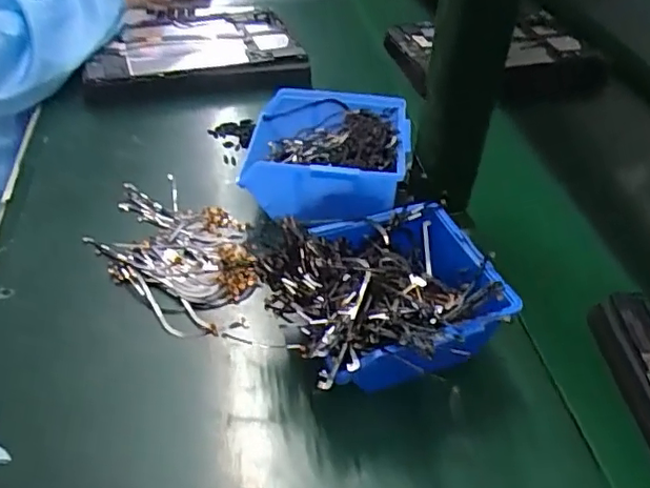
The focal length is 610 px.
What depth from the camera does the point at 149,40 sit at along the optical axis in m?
0.75

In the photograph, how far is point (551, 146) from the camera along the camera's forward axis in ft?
2.75

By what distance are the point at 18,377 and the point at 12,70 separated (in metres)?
0.34

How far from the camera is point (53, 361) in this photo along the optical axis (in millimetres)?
411

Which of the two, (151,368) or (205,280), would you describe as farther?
(205,280)

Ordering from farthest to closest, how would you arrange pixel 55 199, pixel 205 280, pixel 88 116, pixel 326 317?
1. pixel 88 116
2. pixel 55 199
3. pixel 205 280
4. pixel 326 317

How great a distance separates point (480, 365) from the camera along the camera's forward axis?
1.355 feet

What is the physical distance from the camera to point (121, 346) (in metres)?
0.42

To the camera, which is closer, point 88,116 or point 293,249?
point 293,249

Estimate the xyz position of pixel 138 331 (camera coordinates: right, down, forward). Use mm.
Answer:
(-131, 62, 428)

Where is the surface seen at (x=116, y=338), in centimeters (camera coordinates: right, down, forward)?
(-14.5, 6.6, 42.4)

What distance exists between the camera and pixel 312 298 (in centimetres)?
37.8

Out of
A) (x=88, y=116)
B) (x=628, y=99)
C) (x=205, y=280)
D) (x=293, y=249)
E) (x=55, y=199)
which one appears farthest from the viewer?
(x=628, y=99)

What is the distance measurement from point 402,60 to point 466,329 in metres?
0.55

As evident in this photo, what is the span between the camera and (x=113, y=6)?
0.70m

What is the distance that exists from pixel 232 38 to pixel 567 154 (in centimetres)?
48.1

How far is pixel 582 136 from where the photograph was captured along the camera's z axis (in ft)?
2.70

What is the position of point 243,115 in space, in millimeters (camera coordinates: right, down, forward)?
(-87, -138, 650)

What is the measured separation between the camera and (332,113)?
0.57 metres

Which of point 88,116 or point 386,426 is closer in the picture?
point 386,426

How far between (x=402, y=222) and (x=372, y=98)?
0.540 feet

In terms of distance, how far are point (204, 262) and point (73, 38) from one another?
1.112 ft

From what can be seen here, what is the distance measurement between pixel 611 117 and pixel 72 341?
70.3cm
